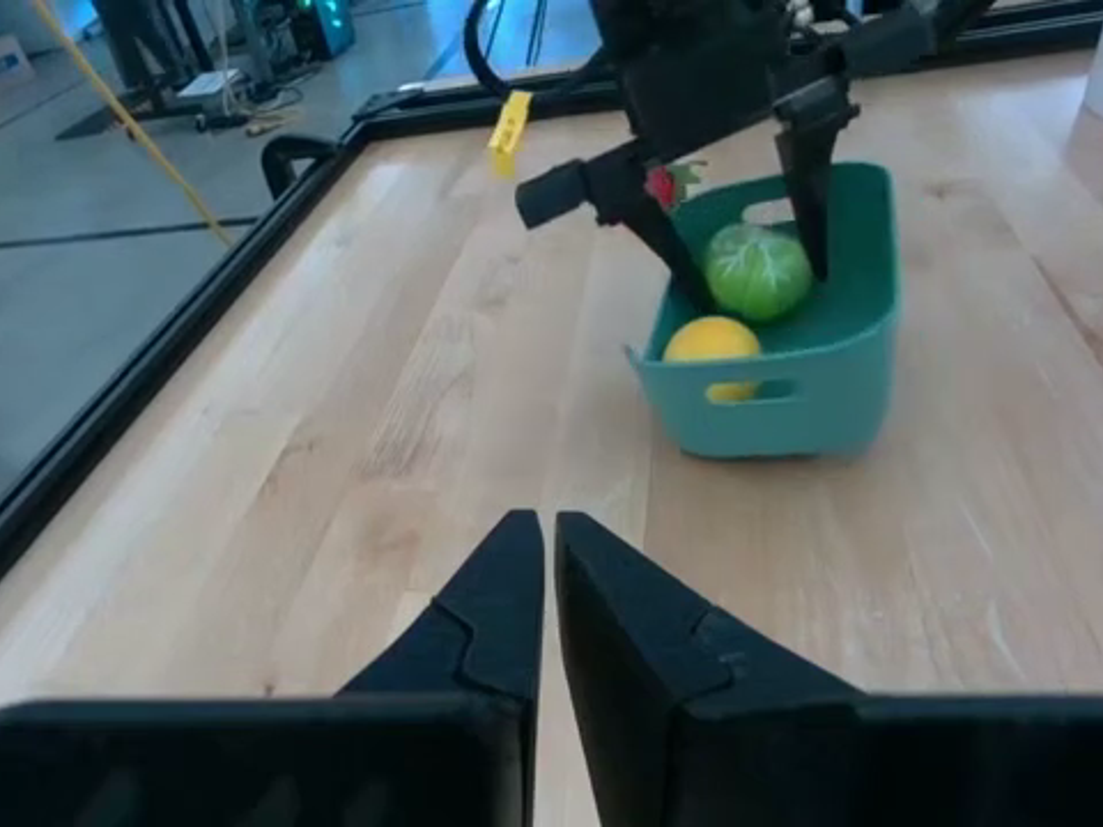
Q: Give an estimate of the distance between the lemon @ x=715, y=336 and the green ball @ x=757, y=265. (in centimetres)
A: 4.9 cm
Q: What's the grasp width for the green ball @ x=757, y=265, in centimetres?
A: Close to 4.7 cm.
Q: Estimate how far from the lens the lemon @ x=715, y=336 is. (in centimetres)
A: Roughly 32.2 cm.
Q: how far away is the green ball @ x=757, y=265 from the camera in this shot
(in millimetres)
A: The green ball @ x=757, y=265 sits about 344 mm away.
